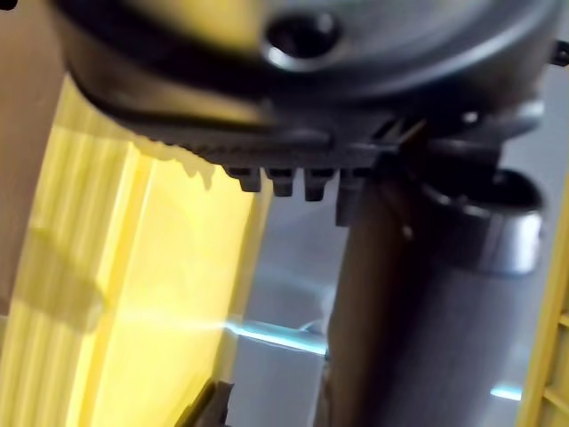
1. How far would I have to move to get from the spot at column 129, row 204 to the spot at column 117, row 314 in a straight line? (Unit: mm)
about 57 mm
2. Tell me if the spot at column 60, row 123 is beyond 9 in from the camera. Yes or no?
no
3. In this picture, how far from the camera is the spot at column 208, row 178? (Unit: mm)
about 228 mm
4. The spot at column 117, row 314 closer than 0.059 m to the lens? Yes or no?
no
